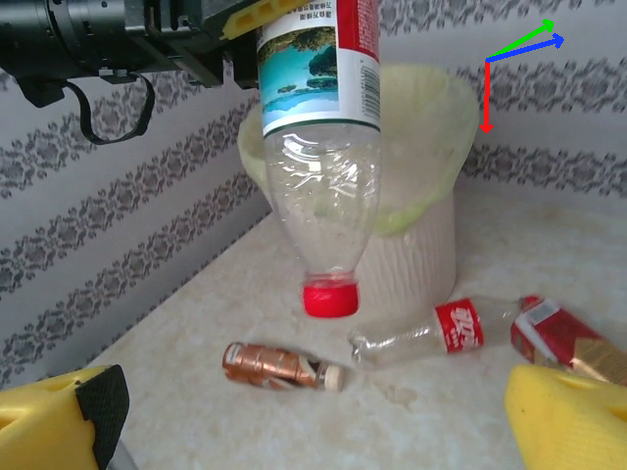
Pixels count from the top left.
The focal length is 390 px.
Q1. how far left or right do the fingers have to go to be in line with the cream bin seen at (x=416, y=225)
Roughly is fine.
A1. 117 millimeters right

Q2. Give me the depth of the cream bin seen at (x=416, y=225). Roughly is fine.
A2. around 436 millimeters

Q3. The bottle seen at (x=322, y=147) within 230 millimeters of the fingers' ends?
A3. yes

